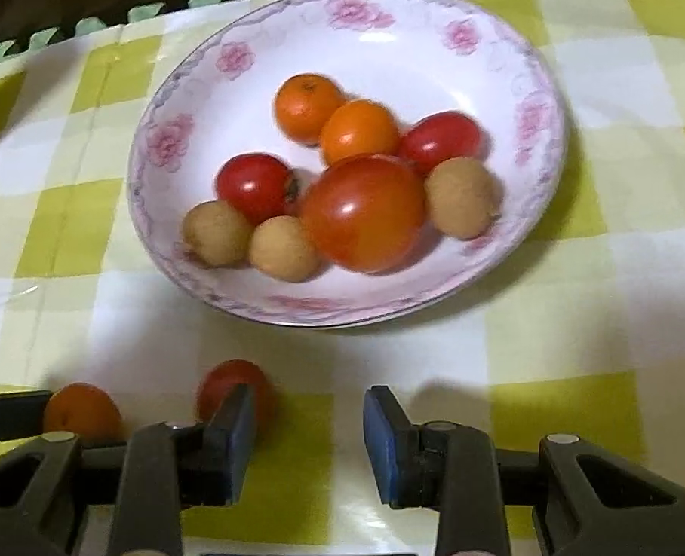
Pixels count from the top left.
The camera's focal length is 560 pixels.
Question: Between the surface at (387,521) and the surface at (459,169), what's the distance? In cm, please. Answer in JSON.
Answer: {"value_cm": 12.4}

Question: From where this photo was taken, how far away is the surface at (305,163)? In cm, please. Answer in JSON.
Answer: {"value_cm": 24.2}

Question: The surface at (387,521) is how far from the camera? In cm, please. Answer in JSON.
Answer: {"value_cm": 17.7}

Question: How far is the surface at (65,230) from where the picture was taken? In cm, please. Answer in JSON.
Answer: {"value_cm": 25.8}

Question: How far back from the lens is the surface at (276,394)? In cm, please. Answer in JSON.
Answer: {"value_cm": 20.5}

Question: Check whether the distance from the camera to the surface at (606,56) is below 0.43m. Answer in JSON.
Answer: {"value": true}

